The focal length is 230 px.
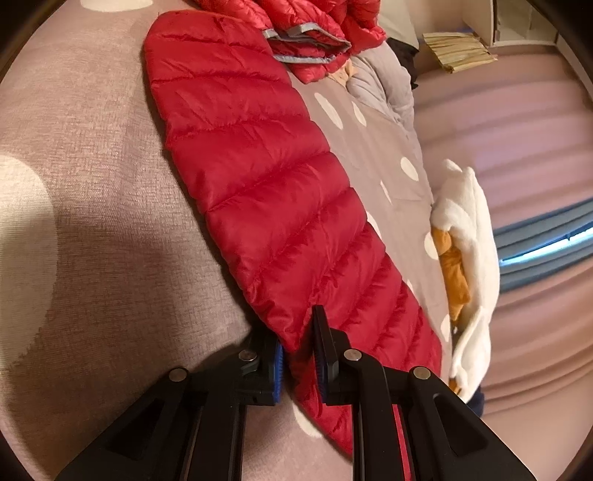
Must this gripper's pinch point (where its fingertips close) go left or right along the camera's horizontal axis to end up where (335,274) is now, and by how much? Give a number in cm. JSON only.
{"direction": "right", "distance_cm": 2.3}

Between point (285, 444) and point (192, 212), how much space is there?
0.117m

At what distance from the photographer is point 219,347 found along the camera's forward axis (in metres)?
0.079

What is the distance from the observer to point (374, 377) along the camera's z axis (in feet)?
0.211

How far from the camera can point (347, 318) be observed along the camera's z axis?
13.3 centimetres

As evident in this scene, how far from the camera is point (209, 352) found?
0.075m

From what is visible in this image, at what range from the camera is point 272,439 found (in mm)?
81

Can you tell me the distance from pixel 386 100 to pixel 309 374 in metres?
0.786

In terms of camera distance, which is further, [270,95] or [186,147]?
[270,95]

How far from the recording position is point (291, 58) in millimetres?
183

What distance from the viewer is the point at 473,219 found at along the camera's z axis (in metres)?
0.430

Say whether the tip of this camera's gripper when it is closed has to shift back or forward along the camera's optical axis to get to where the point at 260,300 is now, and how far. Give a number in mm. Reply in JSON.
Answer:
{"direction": "back", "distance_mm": 38}

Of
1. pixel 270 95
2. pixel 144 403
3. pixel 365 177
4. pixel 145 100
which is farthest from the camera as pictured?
pixel 365 177

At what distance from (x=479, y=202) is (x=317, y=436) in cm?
60.8

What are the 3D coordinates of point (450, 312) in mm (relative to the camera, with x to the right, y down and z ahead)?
(381, 144, 457)

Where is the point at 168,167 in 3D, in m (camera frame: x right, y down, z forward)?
(-0.052, -0.035, 0.078)

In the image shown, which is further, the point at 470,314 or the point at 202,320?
the point at 470,314

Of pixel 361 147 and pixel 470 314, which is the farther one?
pixel 470 314

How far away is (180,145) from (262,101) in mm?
63

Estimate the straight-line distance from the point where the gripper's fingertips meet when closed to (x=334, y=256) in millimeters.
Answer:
41

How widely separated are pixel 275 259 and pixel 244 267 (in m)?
0.017

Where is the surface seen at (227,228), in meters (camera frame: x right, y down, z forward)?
(-0.027, -0.010, 0.086)

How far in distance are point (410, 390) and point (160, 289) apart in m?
0.091

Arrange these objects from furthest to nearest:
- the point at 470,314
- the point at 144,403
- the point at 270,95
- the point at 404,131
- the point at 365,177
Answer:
the point at 404,131 > the point at 470,314 > the point at 365,177 > the point at 270,95 > the point at 144,403

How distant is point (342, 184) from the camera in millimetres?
157

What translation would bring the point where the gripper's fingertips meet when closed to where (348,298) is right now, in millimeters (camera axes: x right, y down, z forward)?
(33, -7, 6)

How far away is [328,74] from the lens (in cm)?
34.7
